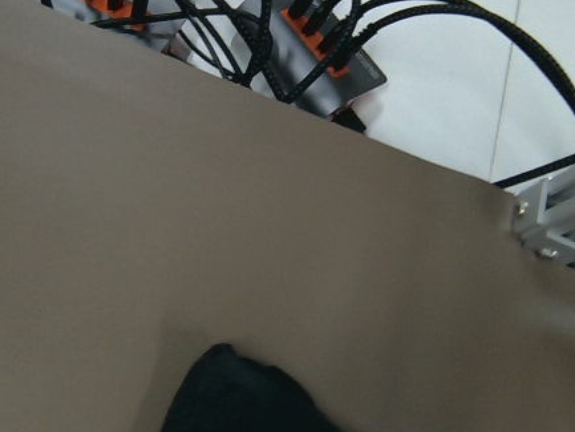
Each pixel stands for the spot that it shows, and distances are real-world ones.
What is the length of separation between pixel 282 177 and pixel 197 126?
1.96 inches

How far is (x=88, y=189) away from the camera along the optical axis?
0.283 m

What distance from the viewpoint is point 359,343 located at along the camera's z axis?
29.4cm

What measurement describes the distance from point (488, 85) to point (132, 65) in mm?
271

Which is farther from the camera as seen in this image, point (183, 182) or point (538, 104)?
point (538, 104)

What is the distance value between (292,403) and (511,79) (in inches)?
12.28

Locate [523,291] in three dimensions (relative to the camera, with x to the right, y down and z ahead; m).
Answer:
(0.121, 0.039, 0.324)

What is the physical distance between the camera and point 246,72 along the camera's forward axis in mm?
352

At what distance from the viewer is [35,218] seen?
27.2 cm

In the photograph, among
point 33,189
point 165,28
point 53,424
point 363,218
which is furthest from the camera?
point 165,28

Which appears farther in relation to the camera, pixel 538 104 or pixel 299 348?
pixel 538 104

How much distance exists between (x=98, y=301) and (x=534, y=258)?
0.726ft

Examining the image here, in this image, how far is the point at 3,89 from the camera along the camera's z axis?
28.7 centimetres

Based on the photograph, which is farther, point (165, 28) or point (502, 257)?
point (165, 28)

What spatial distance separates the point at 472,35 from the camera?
1.541 ft

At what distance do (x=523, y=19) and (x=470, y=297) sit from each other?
27.6 centimetres

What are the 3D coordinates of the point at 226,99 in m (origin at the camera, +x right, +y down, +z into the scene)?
(-0.032, -0.061, 0.317)

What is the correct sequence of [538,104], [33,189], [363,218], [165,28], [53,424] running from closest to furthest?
[53,424]
[33,189]
[363,218]
[165,28]
[538,104]

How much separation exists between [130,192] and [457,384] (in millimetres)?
180

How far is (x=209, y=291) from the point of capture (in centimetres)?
28.3

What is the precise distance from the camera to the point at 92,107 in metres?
0.296

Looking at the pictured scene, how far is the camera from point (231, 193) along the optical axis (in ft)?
0.988

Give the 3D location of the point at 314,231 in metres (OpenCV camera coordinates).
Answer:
(0.013, 0.008, 0.306)
